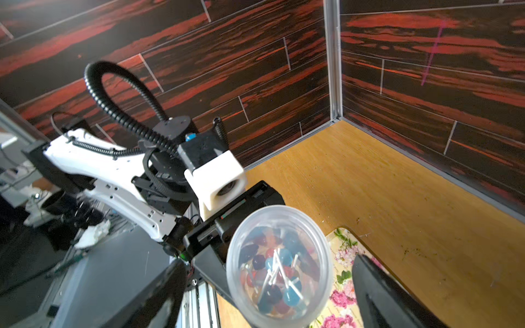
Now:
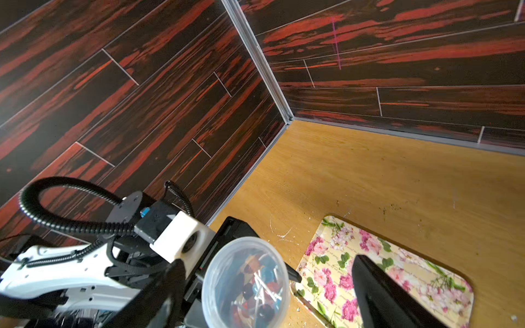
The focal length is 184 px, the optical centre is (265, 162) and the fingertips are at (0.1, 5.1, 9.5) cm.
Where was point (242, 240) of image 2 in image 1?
[287, 210]
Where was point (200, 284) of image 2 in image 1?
[216, 232]
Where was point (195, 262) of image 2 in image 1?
[218, 210]
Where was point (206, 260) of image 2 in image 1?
[229, 212]
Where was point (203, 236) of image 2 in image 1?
[240, 187]
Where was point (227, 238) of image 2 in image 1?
[257, 201]
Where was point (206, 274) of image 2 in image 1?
[238, 228]
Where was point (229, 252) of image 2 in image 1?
[266, 215]
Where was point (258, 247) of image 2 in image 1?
[299, 223]
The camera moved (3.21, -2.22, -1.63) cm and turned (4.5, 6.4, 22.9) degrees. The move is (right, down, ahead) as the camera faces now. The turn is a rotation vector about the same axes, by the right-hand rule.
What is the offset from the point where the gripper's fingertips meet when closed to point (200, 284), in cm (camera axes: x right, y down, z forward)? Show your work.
In image 1: (216, 232)
Lens distortion: small
With the camera's turn undone = (216, 232) rotated by (-4.5, -6.4, -22.9) degrees = (228, 270)
Parallax in x = 228 - 200 = 28 px
Pixels from centre = 228 - 265 = -37 px
Depth = (focal length × move right - pixels from centre × move ahead) / parallax = (184 × 3.21 - (-37) × (-1.63)) / 28 = (590.64 - 60.31) / 28 = 530.33 / 28 = 18.9 cm
Right of the camera ≈ -6.8 cm
Down from the camera ≈ 11.7 cm
Offset = (right, down, depth) - fingertips = (-6.8, 11.7, 18.9) - (0.1, 5.1, 9.5) = (-6.9, 6.6, 9.4) cm
Would closing now pinch that exact spot? no
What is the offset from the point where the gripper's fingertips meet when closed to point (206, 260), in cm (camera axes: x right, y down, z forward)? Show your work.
In image 1: (229, 212)
Lens distortion: small
With the camera's turn undone = (229, 212) rotated by (-4.5, -6.4, -22.9) degrees = (233, 244)
Parallax in x = 233 - 206 = 27 px
Pixels from centre = 233 - 265 = -32 px
Depth = (focal length × move right - pixels from centre × move ahead) / parallax = (184 × 3.21 - (-32) × (-1.63)) / 27 = (590.64 - 52.16) / 27 = 538.48 / 27 = 19.9 cm
Right of the camera ≈ -6.5 cm
Down from the camera ≈ 9.9 cm
Offset = (right, down, depth) - fingertips = (-6.5, 9.9, 19.9) - (0.1, 5.1, 9.5) = (-6.6, 4.8, 10.4) cm
Would closing now pinch that exact spot? no
